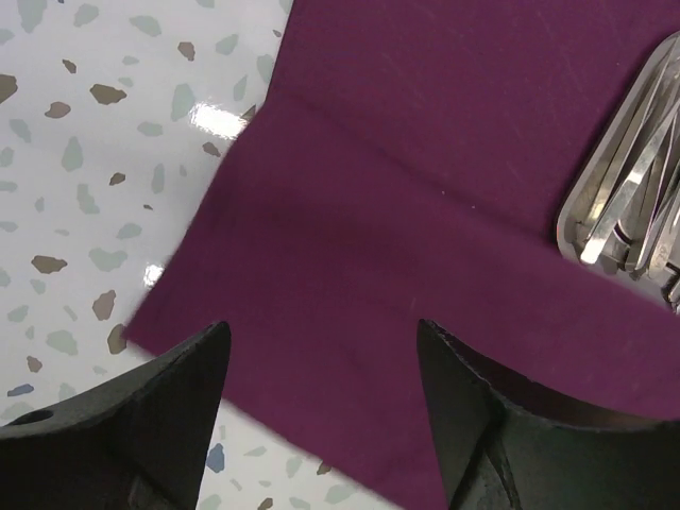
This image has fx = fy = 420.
Should the hand be moved left or right to match up with the instruments at (627, 202)? -> Right.
Is the instruments at (627, 202) still farther away than 8.1 cm along the line the tool tip is pointing? Reply YES or NO. -> YES.
